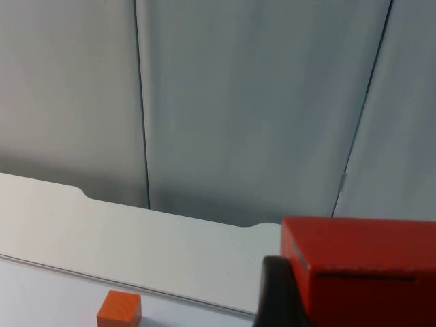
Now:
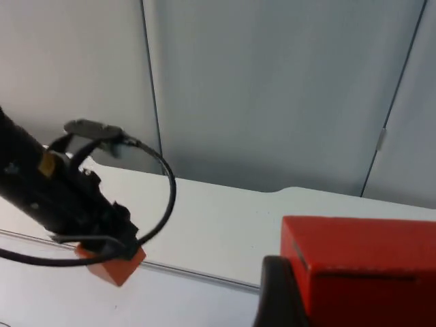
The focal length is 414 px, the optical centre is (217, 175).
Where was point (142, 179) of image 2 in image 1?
[130, 212]
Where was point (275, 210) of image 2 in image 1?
[250, 243]
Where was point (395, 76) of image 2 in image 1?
[351, 128]
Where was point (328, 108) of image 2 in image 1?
[297, 153]
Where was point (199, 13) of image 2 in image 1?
[187, 70]
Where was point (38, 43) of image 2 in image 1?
[42, 89]
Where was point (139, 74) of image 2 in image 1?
[133, 118]
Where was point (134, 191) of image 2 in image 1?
[122, 222]
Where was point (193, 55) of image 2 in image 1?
[181, 104]
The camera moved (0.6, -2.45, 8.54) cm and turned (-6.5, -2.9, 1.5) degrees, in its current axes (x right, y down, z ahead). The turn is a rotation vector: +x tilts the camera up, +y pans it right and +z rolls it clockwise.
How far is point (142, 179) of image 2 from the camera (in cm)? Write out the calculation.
Match in image 1: (130, 212)
Lens distortion: small
Without the rotation = (130, 212) rotated by (6.5, 2.9, -1.5) degrees = (152, 167)
Shift in y = 167 - 179 = -12 px
Pixels from centre = 167 - 175 = -8 px
Depth = (focal length * move down - pixels from centre * move ahead) / shift = (414 * (-2.45) - (-8) * 8.54) / (-12) = (-1014.3 - (-68.32)) / (-12) = -945.98 / (-12) = 78.8 cm
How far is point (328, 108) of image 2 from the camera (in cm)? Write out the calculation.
Match in image 1: (297, 153)
Lens distortion: small
Without the rotation = (297, 153) rotated by (6.5, 2.9, -1.5) degrees = (319, 102)
Shift in x = 319 - 328 = -9 px, too small to triangulate
Estimated depth: about 68.6 cm
